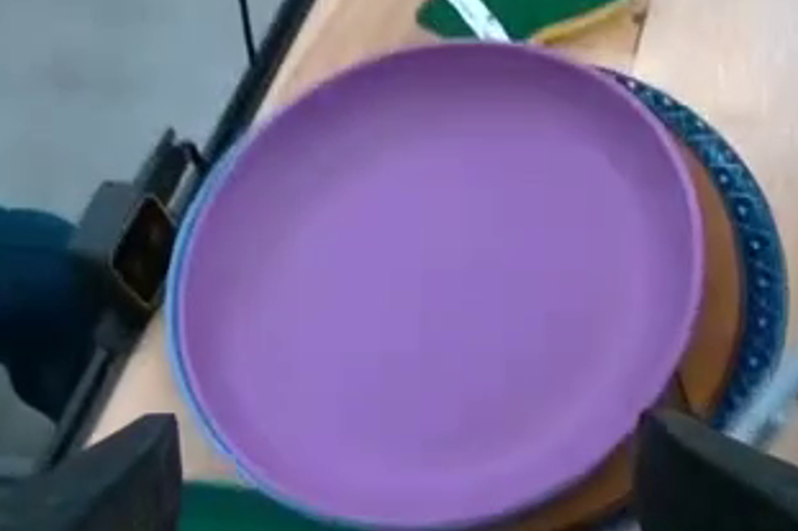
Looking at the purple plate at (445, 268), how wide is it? 20.3 cm
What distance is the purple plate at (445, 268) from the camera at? 33.4 cm
